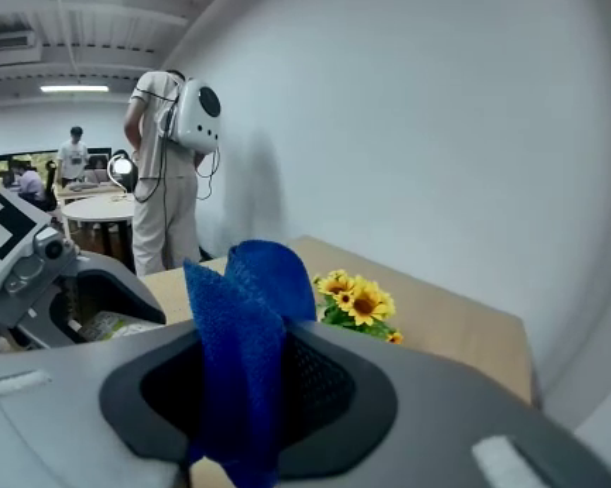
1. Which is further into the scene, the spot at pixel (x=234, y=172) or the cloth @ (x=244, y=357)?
the spot at pixel (x=234, y=172)
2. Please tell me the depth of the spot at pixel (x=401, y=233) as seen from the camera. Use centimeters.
about 83 centimeters
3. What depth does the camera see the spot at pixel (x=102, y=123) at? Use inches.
about 105 inches
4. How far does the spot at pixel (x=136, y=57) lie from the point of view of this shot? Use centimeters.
about 187 centimeters
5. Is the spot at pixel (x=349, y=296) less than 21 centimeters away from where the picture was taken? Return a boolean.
false
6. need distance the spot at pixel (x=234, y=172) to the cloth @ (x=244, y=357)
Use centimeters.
about 153 centimeters
